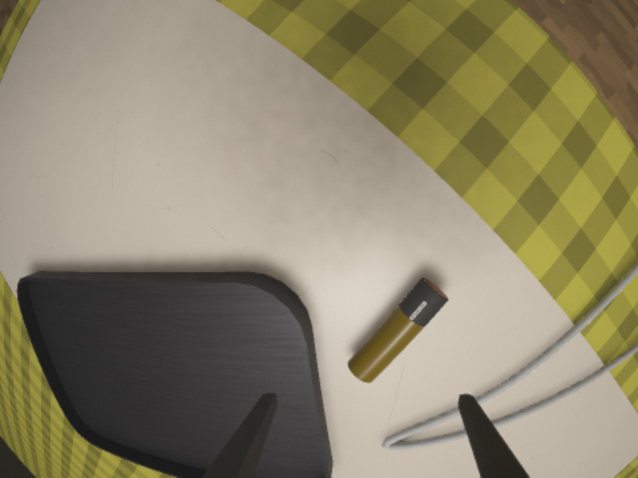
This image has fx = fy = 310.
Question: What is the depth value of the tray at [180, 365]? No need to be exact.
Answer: Somewhere near 15 centimeters.

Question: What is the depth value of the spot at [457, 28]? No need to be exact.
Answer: Somewhere near 10 centimeters.

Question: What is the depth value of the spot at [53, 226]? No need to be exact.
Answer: Somewhere near 15 centimeters.

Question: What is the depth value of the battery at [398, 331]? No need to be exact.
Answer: Somewhere near 12 centimeters.

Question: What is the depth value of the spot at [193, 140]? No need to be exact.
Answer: Somewhere near 13 centimeters.

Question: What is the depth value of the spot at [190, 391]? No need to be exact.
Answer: Somewhere near 15 centimeters.

